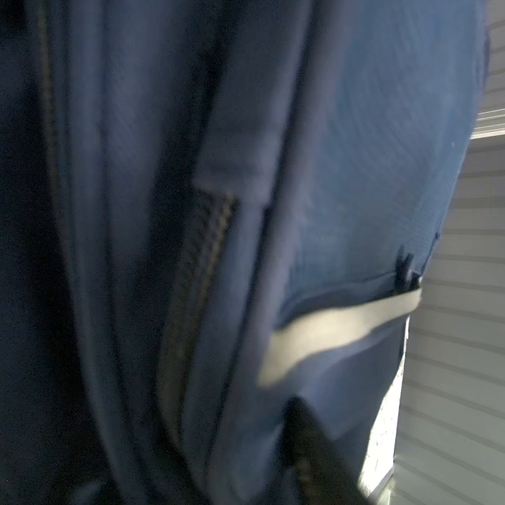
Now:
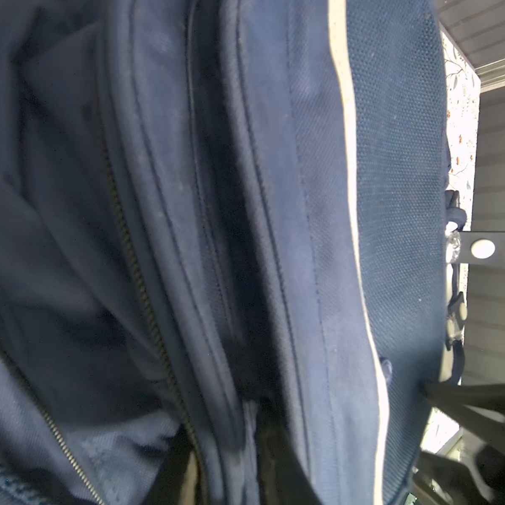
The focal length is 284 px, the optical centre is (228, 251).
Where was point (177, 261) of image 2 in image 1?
moved
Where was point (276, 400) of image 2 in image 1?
moved
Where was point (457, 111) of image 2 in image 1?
hidden
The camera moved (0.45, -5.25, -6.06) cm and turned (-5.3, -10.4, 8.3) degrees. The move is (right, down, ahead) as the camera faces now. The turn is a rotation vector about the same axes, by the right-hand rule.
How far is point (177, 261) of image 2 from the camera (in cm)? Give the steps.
Match in image 1: it moved, so can't triangulate
Estimated depth ≈ 7.0 cm
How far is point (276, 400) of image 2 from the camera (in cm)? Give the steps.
Match in image 1: it moved, so can't triangulate
Estimated depth ≈ 8.7 cm
